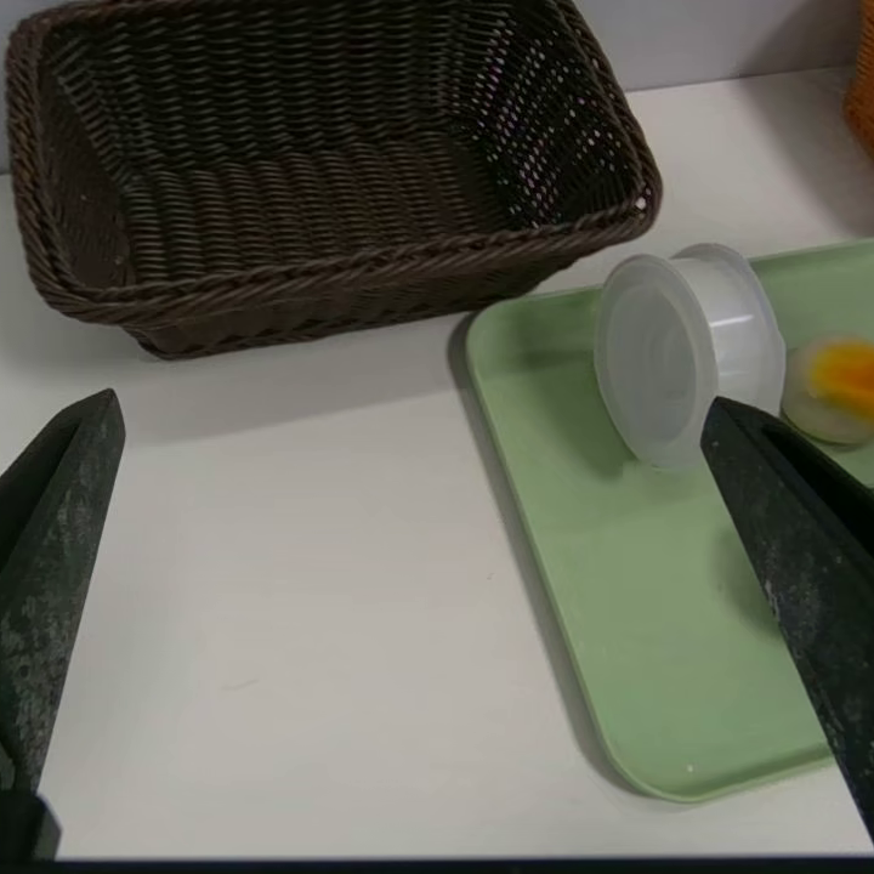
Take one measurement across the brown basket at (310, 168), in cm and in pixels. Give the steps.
Actual size ≈ 30.0 cm
Edge pixels: (15, 184), (650, 156)
Size in the image = √((650 - 15)² + (184 - 156)²) = 636 px
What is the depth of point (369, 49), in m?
0.453
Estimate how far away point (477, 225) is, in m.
0.475
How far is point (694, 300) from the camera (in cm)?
33.6
